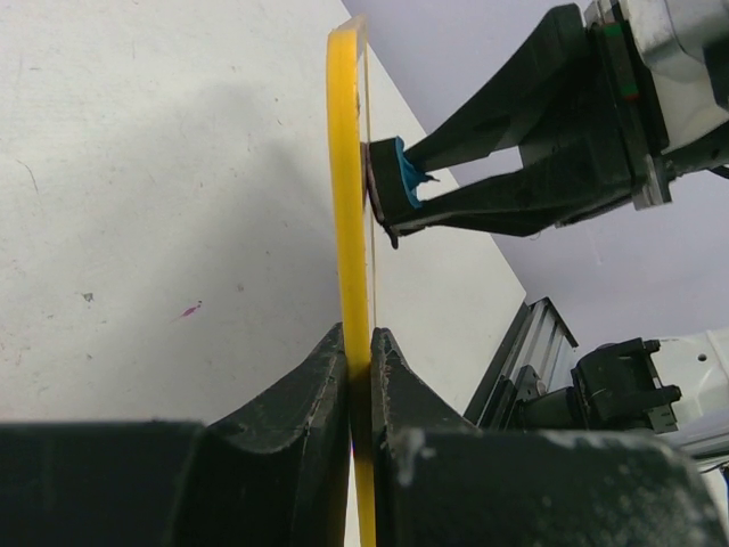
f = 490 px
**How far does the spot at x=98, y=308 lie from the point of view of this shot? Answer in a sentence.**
The depth is 9.7in.

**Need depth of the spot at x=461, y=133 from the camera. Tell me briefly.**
Around 9.1in.

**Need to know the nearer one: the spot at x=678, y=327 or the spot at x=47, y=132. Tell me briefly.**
the spot at x=47, y=132

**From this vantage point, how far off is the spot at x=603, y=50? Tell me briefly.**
7.0in or so.

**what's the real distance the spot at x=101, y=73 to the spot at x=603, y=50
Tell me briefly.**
Roughly 11.7in in a straight line.

